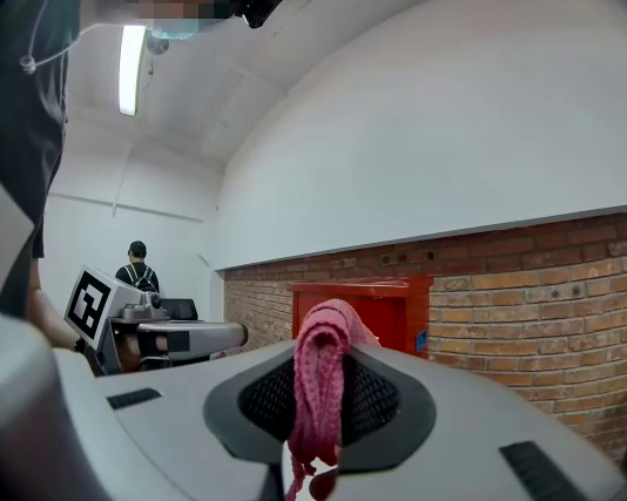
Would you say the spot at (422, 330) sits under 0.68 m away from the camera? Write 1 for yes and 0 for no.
1
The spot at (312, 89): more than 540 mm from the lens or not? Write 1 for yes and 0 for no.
1
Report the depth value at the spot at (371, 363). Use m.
0.071 m
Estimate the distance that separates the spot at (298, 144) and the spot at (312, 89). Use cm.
57.9 cm
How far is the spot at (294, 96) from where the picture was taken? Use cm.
137.7 cm
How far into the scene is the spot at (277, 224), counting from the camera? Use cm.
118.2 cm
